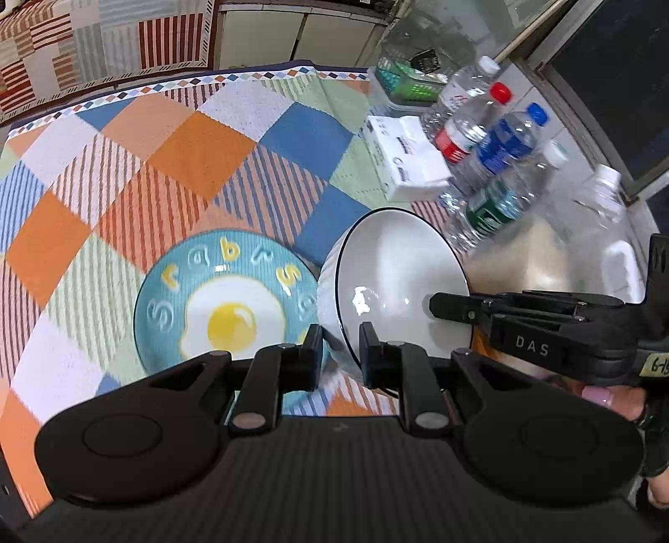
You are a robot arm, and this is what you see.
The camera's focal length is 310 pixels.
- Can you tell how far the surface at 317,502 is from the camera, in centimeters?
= 4.0
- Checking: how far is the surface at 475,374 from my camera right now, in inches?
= 3.2
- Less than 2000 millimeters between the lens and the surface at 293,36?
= Yep.
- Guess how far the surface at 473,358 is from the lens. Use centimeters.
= 9.0
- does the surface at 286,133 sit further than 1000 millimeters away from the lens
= Nope.
